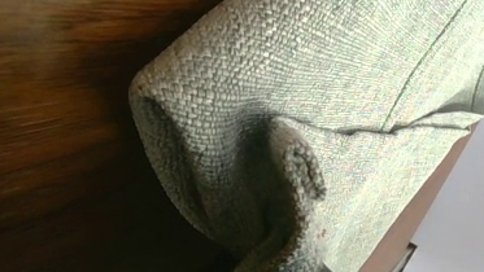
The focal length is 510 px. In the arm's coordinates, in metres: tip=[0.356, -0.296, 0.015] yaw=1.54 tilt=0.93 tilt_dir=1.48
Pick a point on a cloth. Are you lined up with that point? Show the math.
Cloth: at (299, 114)
Going straight down, the gripper lands at: (260, 217)
Offset right in the image ≈ 0.014 m
Offset up in the image ≈ 0.034 m
Image right, in the arm's axes = (cos(yaw), sin(yaw)) = (cos(1.54), sin(1.54)) = (0.031, 1.000)
Image up, in the arm's axes = (-sin(yaw), cos(yaw)) = (-1.000, 0.031)
Move = offset right * image right + offset up * image up = 0.014 * (0.031, 1.000) + 0.034 * (-1.000, 0.031) = (-0.034, 0.015) m
Goal = tip + move = (0.356, -0.296) + (-0.034, 0.015) = (0.322, -0.281) m
Distance to move = sqrt((-0.034)^2 + 0.015^2) = 0.037 m
Lined up (within 0.02 m)? 0.037 >= 0.02, so no
